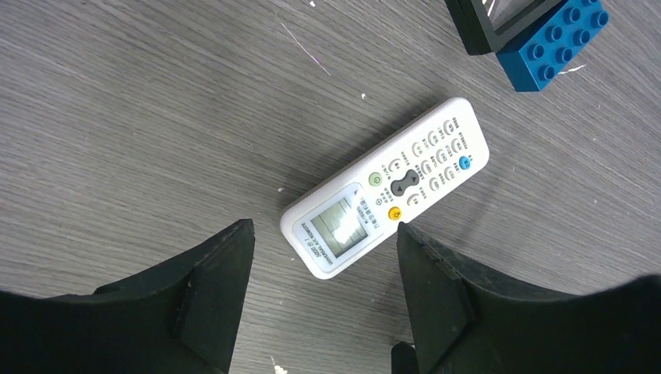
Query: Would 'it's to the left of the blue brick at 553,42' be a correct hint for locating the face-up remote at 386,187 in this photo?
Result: yes
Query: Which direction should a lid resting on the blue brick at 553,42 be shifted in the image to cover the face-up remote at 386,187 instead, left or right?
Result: left
